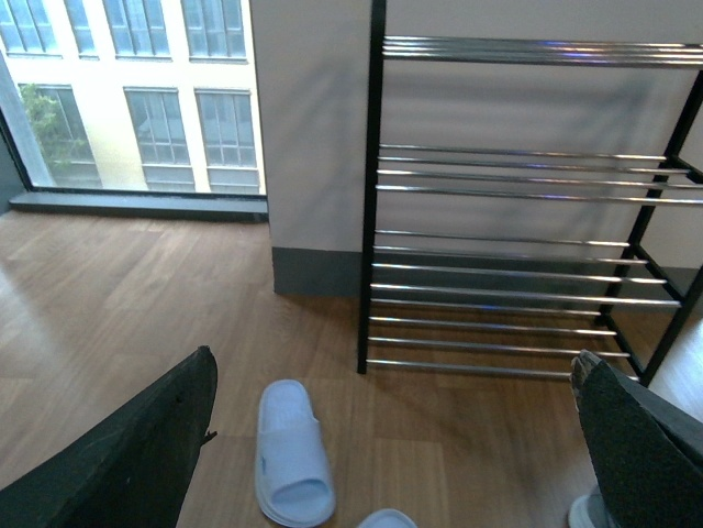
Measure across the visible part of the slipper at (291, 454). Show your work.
Actual size: about 9.2 cm
Edges: (256, 460), (323, 449)
Apparent size = sqrt((323 - 256)^2 + (460 - 449)^2) = 68 px
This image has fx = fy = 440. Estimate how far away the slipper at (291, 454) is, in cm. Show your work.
Depth = focal length * actual size / apparent size = 440 * 9.2 / 68 = 59.5 cm
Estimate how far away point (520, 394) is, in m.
0.73
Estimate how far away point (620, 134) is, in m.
0.70
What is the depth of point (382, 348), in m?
0.82
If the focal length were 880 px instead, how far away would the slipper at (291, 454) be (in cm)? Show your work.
Depth = focal length * actual size / apparent size = 880 * 9.2 / 68 = 119.1 cm
